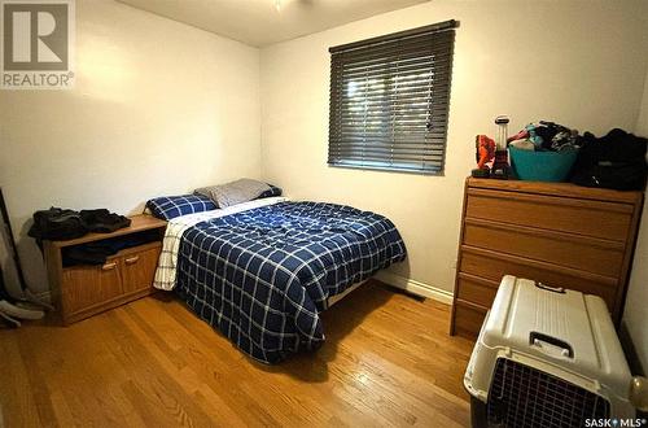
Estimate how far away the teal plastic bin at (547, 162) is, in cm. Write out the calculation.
Endpoints: (509, 155), (576, 158)
Actual size ≈ 35.6 cm
Size in the image = √((576 − 509)² + (158 − 155)²) = 67 px
Focal length ≈ 300 px
Depth = focal length × actual size / size in the image = 300 × 35.6 / 67 = 159.4 cm
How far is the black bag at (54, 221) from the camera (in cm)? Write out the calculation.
Endpoints: (28, 231), (87, 230)
Actual size ≈ 37.7 cm
Size in the image = √((87 − 28)² + (231 − 230)²) = 59 px
Depth = focal length × actual size / size in the image = 300 × 37.7 / 59 = 191.7 cm
